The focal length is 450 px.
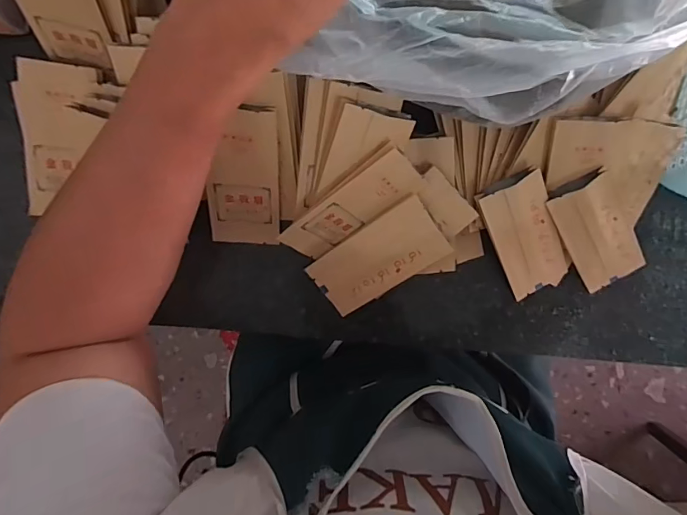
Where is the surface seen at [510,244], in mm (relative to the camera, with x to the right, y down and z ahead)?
(135, -10, 349)

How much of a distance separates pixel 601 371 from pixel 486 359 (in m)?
0.96

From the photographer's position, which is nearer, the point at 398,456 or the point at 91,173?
the point at 91,173

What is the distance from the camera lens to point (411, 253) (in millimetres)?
343

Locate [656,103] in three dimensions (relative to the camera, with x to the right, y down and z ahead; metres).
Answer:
(0.247, -0.122, 0.332)

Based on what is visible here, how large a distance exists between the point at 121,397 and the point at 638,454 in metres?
1.49

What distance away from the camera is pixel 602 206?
33.0cm

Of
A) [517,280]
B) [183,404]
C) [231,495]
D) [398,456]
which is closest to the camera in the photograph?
[231,495]

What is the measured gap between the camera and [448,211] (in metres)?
0.34

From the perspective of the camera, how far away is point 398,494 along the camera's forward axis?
9.82 inches

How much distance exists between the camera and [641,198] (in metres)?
0.35

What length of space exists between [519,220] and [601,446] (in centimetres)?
122.6

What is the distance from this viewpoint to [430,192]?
1.087 feet

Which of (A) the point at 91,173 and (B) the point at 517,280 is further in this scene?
(B) the point at 517,280

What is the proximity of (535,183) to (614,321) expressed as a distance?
16.5 cm

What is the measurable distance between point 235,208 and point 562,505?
11.32 inches

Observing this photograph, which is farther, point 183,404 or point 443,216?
point 183,404

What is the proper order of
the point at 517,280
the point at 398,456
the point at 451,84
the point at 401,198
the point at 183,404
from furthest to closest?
the point at 183,404, the point at 517,280, the point at 401,198, the point at 398,456, the point at 451,84

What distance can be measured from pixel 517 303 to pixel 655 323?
0.14 meters

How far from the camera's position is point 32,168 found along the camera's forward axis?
1.137 feet

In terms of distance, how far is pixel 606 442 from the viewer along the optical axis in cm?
123.2

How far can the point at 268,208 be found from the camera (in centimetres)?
34.7

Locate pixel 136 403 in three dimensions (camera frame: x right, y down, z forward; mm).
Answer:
(-115, 81, 261)
